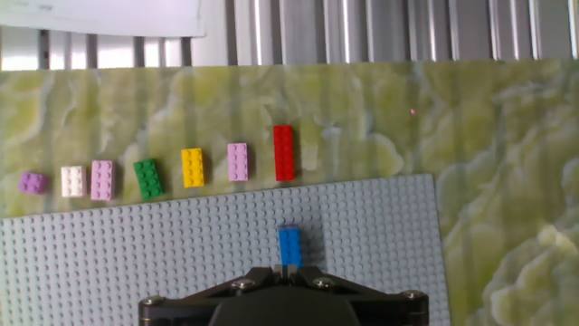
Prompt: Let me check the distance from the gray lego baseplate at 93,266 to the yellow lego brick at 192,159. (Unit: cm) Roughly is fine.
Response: 12 centimetres.

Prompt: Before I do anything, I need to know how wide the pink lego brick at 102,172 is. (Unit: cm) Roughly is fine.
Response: 2 centimetres.

